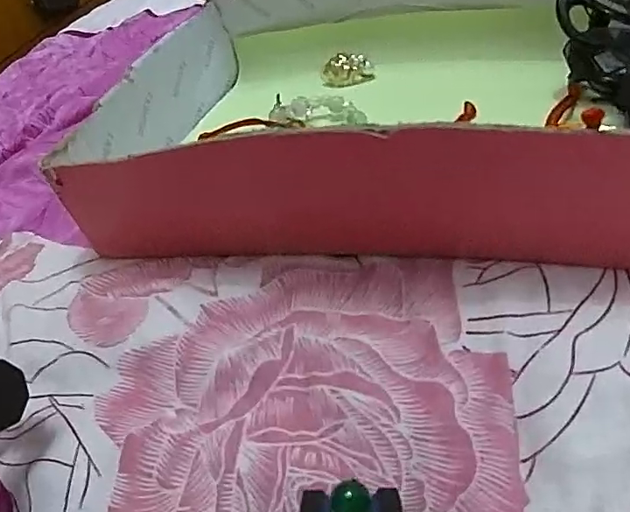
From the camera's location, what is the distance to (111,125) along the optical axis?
21.5cm

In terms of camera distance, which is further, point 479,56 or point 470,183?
point 479,56

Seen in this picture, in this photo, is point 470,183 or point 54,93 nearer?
point 470,183

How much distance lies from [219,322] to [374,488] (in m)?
0.07

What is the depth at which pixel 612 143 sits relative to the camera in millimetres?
108

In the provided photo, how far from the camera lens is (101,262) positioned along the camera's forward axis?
20.3cm

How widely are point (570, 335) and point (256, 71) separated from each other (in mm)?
234

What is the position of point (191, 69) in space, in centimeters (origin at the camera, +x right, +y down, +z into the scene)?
(-6.5, -10.0, 26.7)

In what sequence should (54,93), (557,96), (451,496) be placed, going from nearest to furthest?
(451,496), (557,96), (54,93)

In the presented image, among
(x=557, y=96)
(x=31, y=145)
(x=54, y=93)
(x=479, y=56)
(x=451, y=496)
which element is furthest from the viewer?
(x=54, y=93)

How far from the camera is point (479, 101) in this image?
216 mm

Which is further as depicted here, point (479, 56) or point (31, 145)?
point (31, 145)

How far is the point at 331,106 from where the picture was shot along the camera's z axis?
0.23 meters

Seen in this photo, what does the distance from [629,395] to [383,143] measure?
0.08 meters

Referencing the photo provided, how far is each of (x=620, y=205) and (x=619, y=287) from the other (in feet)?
0.08

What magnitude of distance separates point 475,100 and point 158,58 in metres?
0.15

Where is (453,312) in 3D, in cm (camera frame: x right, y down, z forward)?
(3.8, 1.5, 14.2)

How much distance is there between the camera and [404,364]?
0.441ft

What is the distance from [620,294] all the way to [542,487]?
0.06 m

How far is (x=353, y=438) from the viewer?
12.3 centimetres

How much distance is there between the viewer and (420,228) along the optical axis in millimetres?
148

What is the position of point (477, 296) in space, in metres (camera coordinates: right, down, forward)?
(0.044, 0.010, 0.143)

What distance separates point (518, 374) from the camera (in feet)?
0.40
